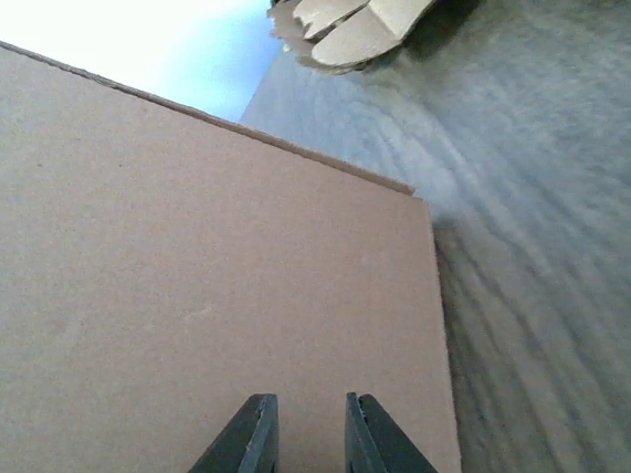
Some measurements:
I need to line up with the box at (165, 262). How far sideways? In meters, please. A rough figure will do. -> Left 0.04 m
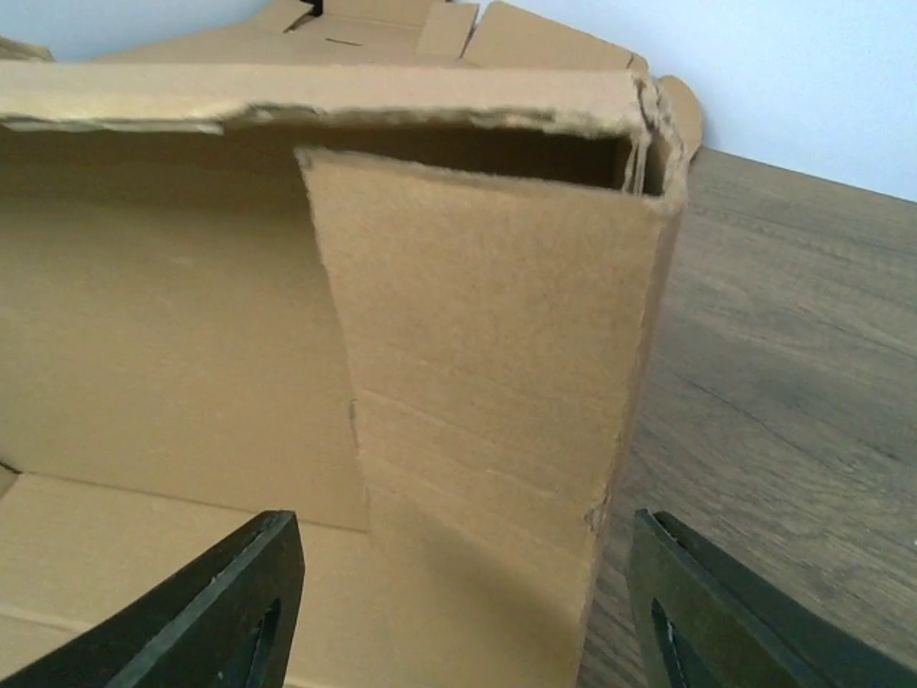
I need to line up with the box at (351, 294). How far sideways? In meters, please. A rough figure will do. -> Left 0.02 m
